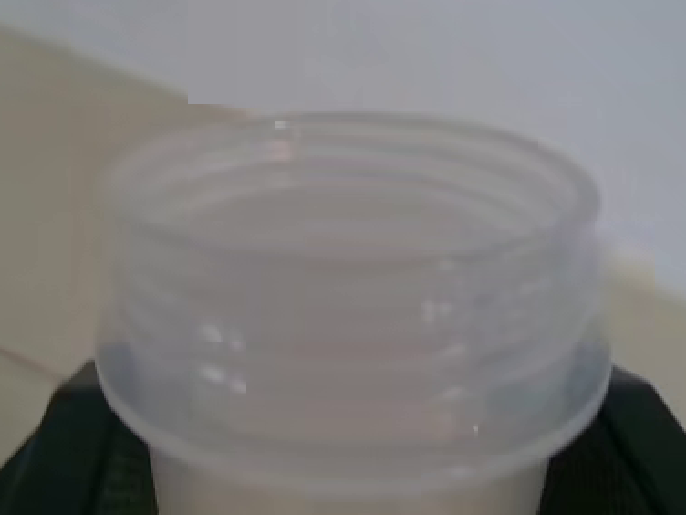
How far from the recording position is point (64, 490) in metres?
0.059

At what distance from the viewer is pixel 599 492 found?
69mm

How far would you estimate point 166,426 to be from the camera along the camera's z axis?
72 millimetres

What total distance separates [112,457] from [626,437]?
48mm

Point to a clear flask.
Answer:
(349, 346)

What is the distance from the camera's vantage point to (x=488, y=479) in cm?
6.9

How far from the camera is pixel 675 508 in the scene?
2.47 inches

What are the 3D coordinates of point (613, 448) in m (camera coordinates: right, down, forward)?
(0.026, 0.018, 0.069)

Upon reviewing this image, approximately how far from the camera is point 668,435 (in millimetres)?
70

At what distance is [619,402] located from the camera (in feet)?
0.241

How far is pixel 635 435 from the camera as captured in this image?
0.069m

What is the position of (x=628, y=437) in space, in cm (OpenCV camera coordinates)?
(2.7, 1.7, 6.9)
